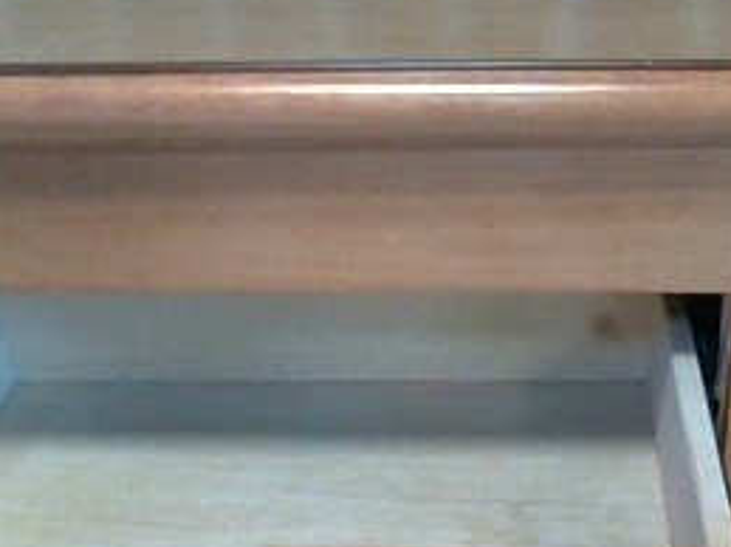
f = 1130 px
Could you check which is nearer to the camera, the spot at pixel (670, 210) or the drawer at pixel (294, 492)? the spot at pixel (670, 210)
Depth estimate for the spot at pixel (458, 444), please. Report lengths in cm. 53.3cm
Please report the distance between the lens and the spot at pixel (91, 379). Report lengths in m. 0.618m
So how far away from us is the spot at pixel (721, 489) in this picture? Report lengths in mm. 377mm
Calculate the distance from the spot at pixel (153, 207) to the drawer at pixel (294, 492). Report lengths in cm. 15.2cm
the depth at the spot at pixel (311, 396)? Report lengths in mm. 584mm
